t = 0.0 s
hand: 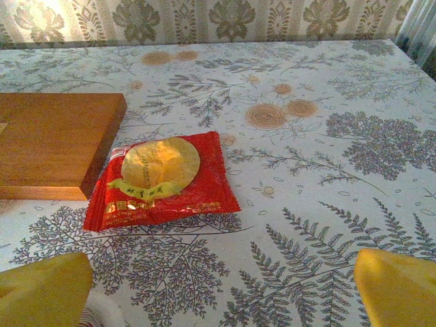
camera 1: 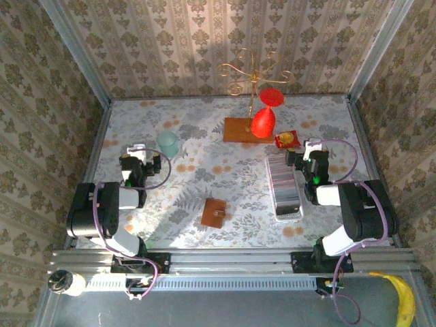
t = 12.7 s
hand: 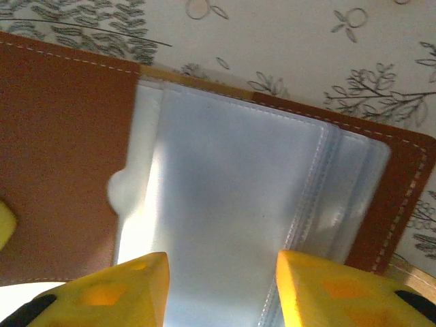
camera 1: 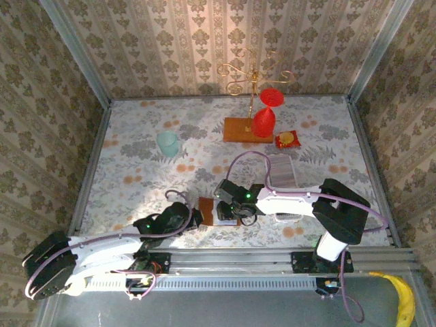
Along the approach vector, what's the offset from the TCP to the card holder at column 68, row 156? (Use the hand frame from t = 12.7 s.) 2.6 cm
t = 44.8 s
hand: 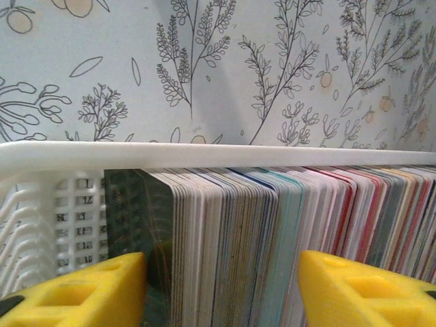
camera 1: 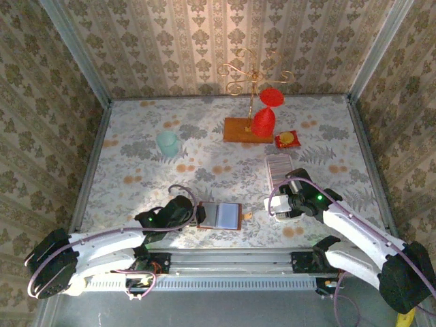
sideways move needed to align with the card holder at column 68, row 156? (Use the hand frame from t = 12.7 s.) left: 6.1 cm
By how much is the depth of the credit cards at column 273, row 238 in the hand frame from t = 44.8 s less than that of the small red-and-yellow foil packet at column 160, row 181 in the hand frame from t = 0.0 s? 9.9 cm
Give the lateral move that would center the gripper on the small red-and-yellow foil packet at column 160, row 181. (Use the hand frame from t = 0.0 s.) left: 4.3 cm
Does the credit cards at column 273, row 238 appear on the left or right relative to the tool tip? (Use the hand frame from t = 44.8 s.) right
